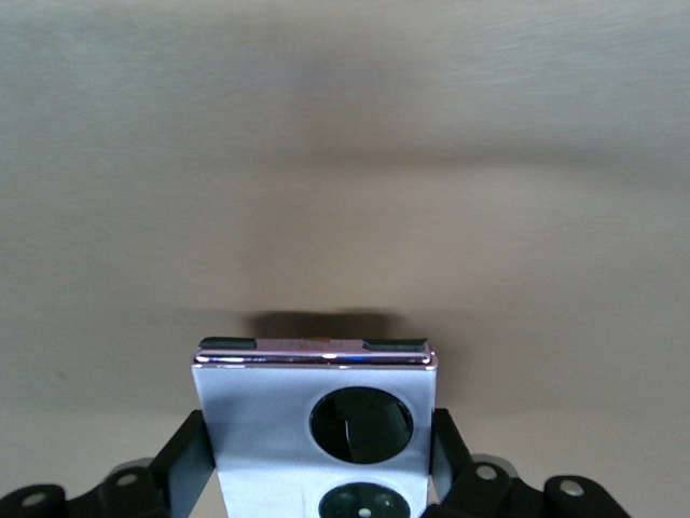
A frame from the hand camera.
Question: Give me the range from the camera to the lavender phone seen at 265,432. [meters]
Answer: 0.134 meters

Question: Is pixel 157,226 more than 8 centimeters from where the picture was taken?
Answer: yes

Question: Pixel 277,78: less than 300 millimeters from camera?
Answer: yes

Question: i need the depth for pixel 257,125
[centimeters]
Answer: 12.0 centimeters

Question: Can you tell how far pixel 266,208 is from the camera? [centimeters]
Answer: 13.1 centimeters

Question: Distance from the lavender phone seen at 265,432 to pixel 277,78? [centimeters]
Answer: 10.7 centimeters

